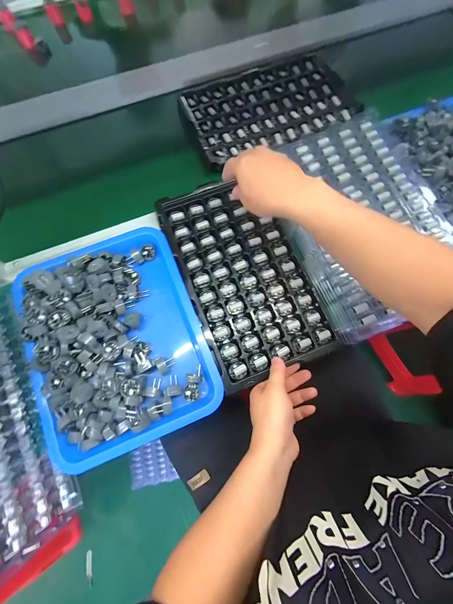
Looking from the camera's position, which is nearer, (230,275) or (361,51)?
(230,275)

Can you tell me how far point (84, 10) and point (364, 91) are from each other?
1.08 metres

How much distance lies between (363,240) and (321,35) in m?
1.38

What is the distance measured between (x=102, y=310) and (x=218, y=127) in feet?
1.43

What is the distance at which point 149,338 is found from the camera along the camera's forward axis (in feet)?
1.50

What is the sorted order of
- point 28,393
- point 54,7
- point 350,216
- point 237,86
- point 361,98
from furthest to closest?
1. point 361,98
2. point 54,7
3. point 237,86
4. point 28,393
5. point 350,216

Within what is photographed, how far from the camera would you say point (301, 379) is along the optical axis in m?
0.41

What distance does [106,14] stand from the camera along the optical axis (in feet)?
2.40

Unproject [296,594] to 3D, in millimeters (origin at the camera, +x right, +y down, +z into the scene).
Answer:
(58, 240, 213)

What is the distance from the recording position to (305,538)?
254 mm

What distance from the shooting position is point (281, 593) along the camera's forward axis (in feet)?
0.72

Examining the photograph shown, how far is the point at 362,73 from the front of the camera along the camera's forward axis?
3.619ft

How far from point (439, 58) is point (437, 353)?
1.07m

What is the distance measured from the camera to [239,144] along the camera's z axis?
0.53 meters

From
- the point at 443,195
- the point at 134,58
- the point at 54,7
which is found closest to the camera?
the point at 443,195

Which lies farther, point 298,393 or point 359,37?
point 359,37

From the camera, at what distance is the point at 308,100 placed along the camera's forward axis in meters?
0.56

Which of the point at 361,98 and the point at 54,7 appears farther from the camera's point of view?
the point at 361,98

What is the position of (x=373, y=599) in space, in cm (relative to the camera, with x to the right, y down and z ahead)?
(10.8, 21.9, 19.1)

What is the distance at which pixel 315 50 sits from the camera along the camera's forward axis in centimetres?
118.6

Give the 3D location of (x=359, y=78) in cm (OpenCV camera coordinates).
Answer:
(57.1, -96.1, 112.7)

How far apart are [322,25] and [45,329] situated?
155.6 cm

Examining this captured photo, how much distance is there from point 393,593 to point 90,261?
1.678 ft
